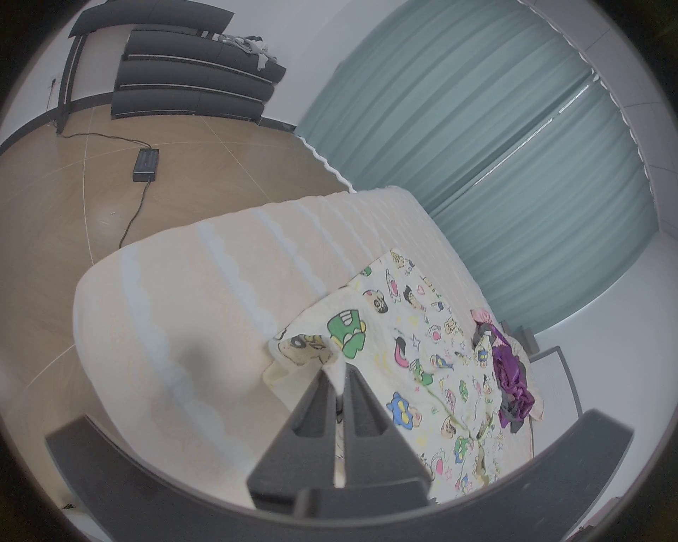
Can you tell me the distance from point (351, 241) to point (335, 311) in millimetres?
159

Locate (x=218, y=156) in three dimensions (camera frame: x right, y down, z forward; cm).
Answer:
(-66.9, -63.9, 80.4)

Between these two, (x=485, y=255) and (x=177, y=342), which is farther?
(x=485, y=255)

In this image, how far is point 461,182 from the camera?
1232mm

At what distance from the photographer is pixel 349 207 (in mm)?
384

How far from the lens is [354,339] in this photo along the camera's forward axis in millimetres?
182

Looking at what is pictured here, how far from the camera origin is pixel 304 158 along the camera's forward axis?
59.30 inches

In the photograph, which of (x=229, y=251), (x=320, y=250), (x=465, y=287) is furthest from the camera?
(x=465, y=287)

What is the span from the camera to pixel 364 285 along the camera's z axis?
255mm

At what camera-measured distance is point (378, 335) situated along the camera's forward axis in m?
0.188

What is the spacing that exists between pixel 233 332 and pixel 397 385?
17.9cm

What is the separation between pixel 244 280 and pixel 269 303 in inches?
1.19

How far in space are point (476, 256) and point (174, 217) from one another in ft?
6.612

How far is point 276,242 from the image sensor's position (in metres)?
0.199

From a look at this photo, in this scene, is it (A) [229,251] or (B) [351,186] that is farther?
(B) [351,186]

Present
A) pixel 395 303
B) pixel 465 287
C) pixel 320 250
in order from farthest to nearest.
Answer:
pixel 465 287 → pixel 395 303 → pixel 320 250

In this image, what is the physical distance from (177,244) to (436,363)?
1.276 ft

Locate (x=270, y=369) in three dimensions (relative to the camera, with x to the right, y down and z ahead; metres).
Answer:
(-0.049, 0.071, 0.118)

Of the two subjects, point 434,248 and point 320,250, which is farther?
point 434,248

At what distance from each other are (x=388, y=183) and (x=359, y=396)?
1772 millimetres

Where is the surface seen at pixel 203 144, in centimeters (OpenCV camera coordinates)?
(-77.9, -73.1, 77.0)

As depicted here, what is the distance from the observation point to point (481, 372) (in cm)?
36.0

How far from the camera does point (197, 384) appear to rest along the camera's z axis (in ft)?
0.282
